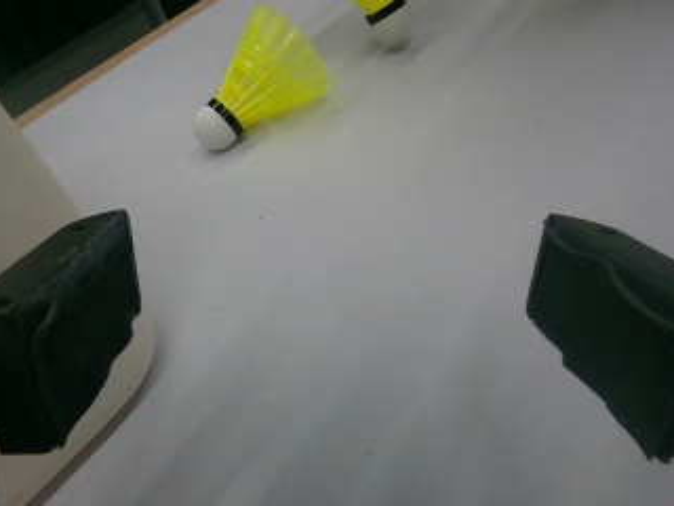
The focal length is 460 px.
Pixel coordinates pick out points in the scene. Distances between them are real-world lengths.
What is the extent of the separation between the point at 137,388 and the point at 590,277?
6.08 inches

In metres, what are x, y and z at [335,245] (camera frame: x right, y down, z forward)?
(-0.001, -0.003, 0.199)

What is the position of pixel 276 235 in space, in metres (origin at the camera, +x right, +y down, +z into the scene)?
(-0.028, -0.008, 0.212)

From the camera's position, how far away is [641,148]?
0.202 m

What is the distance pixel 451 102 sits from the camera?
0.257 meters

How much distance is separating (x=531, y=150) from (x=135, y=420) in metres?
0.202

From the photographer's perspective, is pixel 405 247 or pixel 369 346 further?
pixel 405 247

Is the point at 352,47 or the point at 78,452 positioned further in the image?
the point at 352,47

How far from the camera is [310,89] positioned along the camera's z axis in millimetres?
272

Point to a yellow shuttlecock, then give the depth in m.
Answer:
(266, 81), 0.259 m

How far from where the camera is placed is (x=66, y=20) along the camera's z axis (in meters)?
1.568

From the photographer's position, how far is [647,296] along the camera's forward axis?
0.074m

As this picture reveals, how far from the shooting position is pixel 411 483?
12.9 cm

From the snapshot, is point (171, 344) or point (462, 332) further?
point (171, 344)

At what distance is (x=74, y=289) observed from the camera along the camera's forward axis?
7.2 centimetres

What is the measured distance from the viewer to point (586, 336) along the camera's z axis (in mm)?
85
